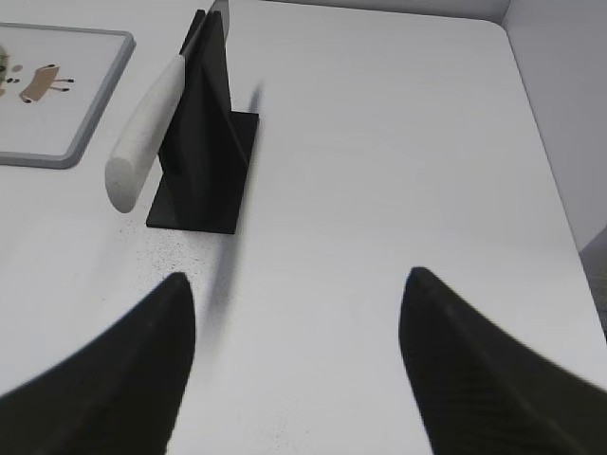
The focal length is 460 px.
### How much is the width of the pale knife handle located at (136, 149)?
(A) 2 centimetres (B) 1 centimetre
(A)

### How far away does the pale knife handle located at (136, 149) sit from the point where this was shot?
(A) 27 centimetres (B) 56 centimetres (C) 117 centimetres (D) 245 centimetres
(A)

